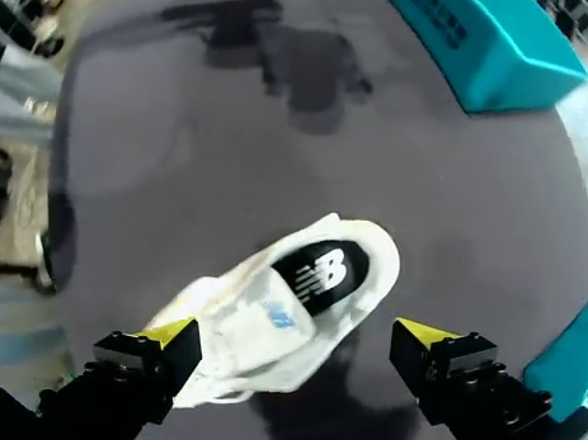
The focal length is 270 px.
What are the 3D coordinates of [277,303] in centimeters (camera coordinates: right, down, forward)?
(-1.1, 5.7, 17.6)

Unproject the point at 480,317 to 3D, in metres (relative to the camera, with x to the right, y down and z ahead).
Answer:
(0.239, 0.124, 0.265)

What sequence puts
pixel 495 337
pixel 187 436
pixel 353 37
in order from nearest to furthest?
pixel 187 436, pixel 495 337, pixel 353 37

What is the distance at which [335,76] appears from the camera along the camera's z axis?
12.34 inches

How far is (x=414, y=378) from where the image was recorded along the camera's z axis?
76 mm

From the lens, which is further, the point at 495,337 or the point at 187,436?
the point at 495,337

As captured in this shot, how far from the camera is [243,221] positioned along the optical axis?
0.281 m

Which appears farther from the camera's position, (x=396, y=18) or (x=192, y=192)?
(x=396, y=18)

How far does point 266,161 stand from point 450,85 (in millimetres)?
300

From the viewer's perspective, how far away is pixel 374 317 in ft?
0.874

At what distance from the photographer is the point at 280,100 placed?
0.306 meters

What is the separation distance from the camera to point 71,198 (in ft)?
0.934

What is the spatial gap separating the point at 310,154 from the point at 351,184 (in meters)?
0.057

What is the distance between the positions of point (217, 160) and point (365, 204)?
173 millimetres

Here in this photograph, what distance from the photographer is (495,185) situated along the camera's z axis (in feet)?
0.961

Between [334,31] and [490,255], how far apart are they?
390 mm

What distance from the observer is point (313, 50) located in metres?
0.321

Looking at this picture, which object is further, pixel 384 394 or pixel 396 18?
pixel 396 18

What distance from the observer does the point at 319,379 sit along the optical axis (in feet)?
0.836

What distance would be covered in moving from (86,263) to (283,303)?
0.281 m

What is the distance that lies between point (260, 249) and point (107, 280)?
20.3 centimetres

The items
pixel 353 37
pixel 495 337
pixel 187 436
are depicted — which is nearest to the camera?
pixel 187 436

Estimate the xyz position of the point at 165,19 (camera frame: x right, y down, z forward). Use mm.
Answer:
(-233, -365, 341)
